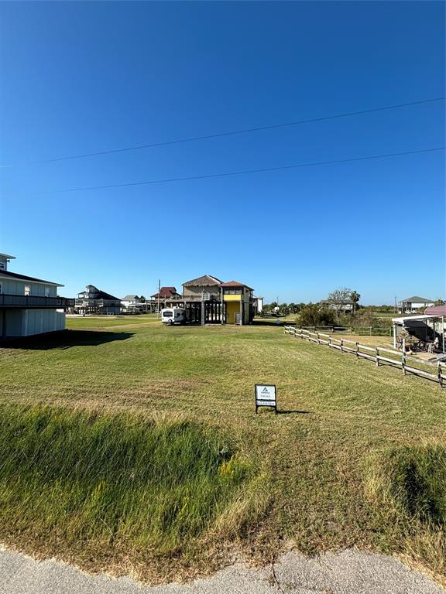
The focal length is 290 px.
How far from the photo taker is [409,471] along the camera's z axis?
17.7ft

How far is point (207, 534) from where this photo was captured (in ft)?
14.2

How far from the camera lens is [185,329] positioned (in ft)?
107

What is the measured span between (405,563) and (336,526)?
848mm

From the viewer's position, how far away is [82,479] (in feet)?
19.4

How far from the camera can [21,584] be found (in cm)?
370

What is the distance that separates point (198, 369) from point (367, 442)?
7832 mm

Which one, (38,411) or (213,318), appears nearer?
(38,411)

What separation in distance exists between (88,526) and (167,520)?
1289mm

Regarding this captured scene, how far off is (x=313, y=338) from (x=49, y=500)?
67.2 ft

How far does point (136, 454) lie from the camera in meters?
6.39

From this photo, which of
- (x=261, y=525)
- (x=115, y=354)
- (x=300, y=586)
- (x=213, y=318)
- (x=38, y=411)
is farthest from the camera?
(x=213, y=318)

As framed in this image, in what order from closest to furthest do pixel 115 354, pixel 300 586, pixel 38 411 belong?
pixel 300 586
pixel 38 411
pixel 115 354

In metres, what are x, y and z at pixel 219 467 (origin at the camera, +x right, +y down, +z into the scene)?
(-0.07, 3.34, 5.71)

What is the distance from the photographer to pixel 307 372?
1243 centimetres

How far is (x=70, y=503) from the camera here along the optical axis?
5.28 m

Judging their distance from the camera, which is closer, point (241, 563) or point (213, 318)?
point (241, 563)

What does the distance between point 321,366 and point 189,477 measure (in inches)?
379

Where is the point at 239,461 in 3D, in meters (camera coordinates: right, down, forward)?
(0.33, 3.22, 5.70)

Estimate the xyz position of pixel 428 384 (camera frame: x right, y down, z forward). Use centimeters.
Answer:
(747, 320, 1060)

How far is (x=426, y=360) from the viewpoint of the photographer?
14.5 metres

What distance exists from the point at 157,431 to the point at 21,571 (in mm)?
3215

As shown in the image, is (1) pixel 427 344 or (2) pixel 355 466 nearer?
(2) pixel 355 466
